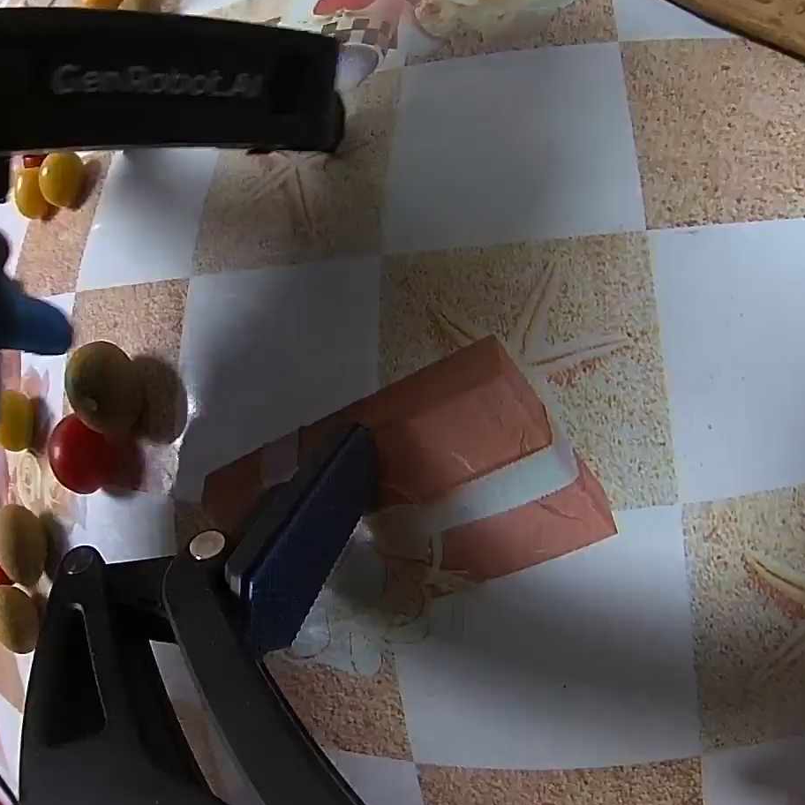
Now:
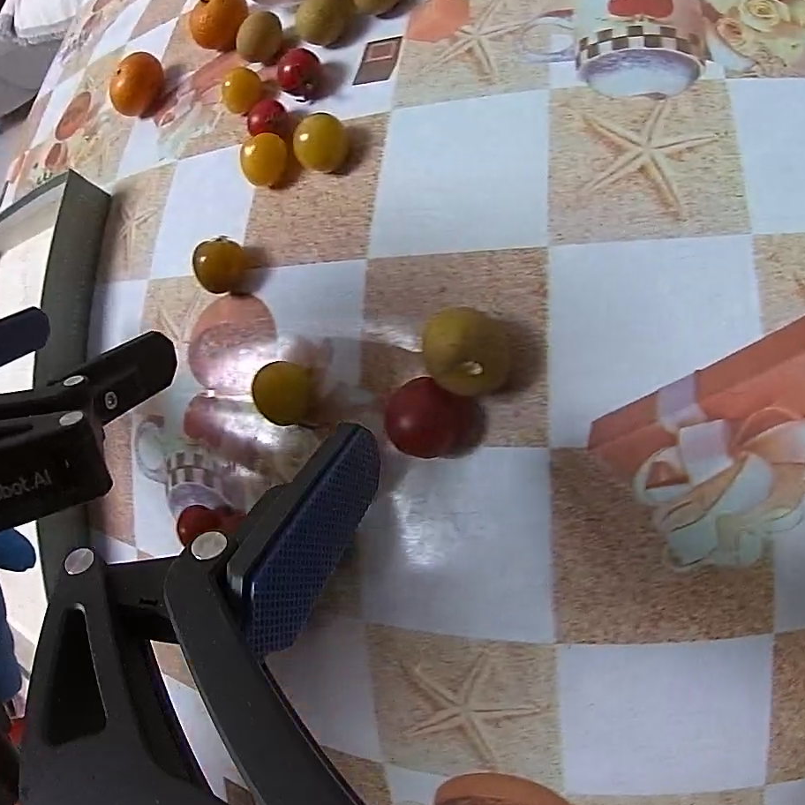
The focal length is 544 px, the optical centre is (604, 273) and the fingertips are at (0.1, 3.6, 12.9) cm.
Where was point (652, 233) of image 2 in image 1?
[278, 259]
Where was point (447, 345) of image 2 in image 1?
[76, 382]
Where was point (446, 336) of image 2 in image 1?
[70, 370]
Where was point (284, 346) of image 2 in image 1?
[24, 376]
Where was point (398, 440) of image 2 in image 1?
[58, 475]
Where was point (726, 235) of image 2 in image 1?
[353, 257]
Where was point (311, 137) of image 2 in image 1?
[49, 171]
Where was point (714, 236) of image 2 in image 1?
[339, 260]
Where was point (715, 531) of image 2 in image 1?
[325, 626]
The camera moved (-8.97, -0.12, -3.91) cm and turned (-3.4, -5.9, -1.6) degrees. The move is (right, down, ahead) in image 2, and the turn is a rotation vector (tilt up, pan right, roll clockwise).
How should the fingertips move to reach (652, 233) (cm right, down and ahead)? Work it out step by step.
In image 1: (278, 259)
Lens distortion: too large to triangulate
Estimated depth ≈ 17.5 cm
Right of the camera = (x - centre x) × depth / focal length = (652 - 604) × 17.5 / 544 = 1.5 cm
Down from the camera = (y - centre y) × depth / focal length = (233 - 273) × 17.5 / 544 = -1.3 cm
From the fingertips = (right, down, depth) - fingertips = (1.5, -1.3, 17.5) - (0.1, 3.6, 12.9) = (1.4, -4.9, 4.6) cm
Between the fingers? no
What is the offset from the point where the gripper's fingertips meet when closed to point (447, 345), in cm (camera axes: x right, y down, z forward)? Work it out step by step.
In image 1: (76, 382)
Lens distortion: too large to triangulate
Estimated depth ≈ 14.6 cm
Right of the camera ≈ -4.4 cm
Down from the camera ≈ 2.0 cm
From the fingertips = (right, down, depth) - fingertips = (-4.4, 2.0, 14.6) - (0.1, 3.6, 12.9) = (-4.5, -1.6, 1.7) cm
Between the fingers? no
